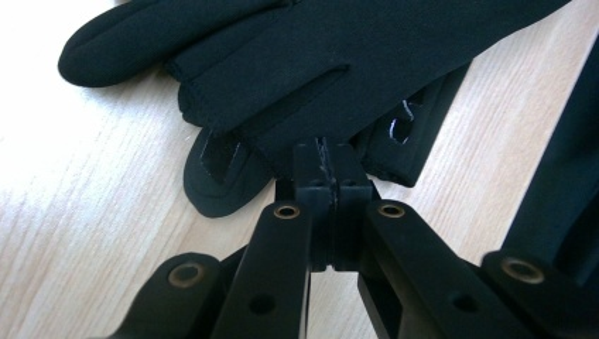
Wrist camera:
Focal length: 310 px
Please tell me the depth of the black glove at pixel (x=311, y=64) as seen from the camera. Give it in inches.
4.2
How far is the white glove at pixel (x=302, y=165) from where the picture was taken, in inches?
not in the image
